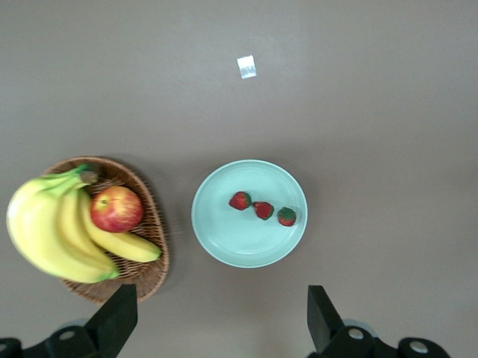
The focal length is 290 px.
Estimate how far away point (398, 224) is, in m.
0.533
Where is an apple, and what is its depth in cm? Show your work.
Location: (116, 209)
Opposite edges: (116, 186), (116, 232)
Size in pixels = 232 - 186 = 46 px
Real size ≈ 7.2 cm
Distance from the camera = focal length · real size / size in pixels = 290 · 7.2 / 46 = 45.4 cm
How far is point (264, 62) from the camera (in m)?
0.456
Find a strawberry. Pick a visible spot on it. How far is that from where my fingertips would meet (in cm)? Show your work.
Where the fingertips would meet: at (223, 291), depth ≈ 16.4 cm
Strawberry: at (240, 201), depth ≈ 48.1 cm
Ahead = object depth - fingertip depth = 48.1 - 16.4 = 31.7 cm
Right of the fingertips ≈ 0.8 cm
Down from the fingertips ≈ -3.0 cm
Straight-line distance = √(ahead² + right² + down²) = √(31.7² + 0.8² + (-3.0)²) = 31.9 cm
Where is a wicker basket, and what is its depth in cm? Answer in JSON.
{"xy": [148, 276], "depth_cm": 53.0}
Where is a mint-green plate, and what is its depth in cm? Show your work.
Location: (243, 240)
Opposite edges: (192, 213), (307, 213)
Size in pixels = 307 - 192 = 115 px
Real size ≈ 19.7 cm
Distance from the camera = focal length · real size / size in pixels = 290 · 19.7 / 115 = 49.7 cm
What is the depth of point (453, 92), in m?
0.474
